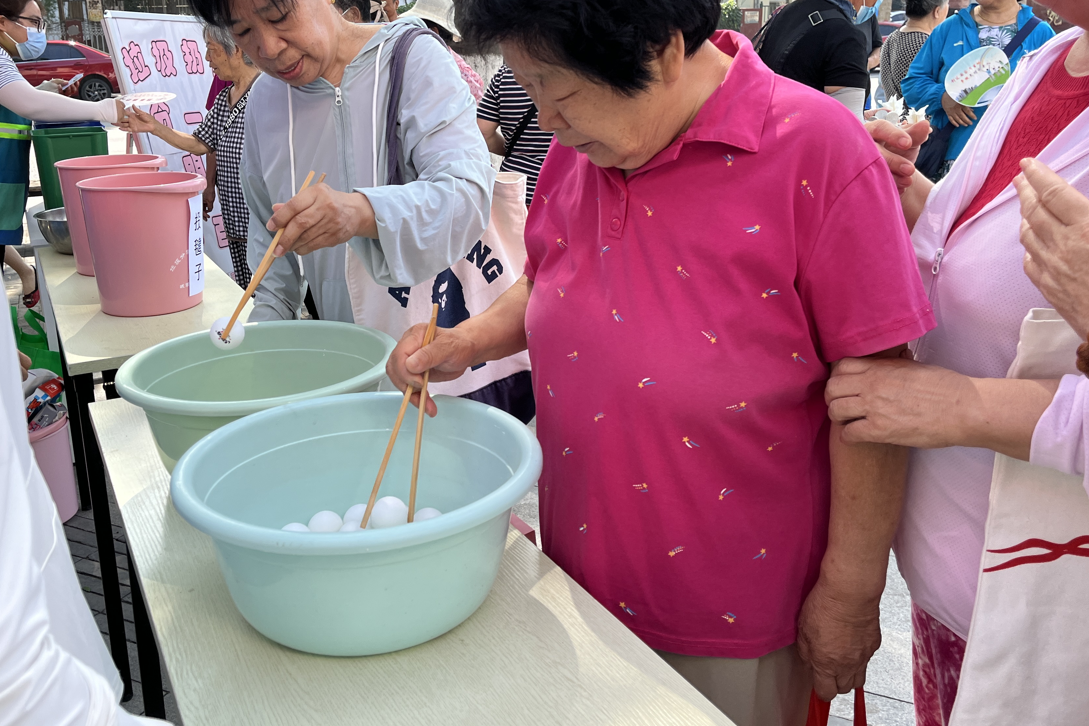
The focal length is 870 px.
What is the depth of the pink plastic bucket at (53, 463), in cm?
315.2
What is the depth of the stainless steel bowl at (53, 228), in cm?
329.3
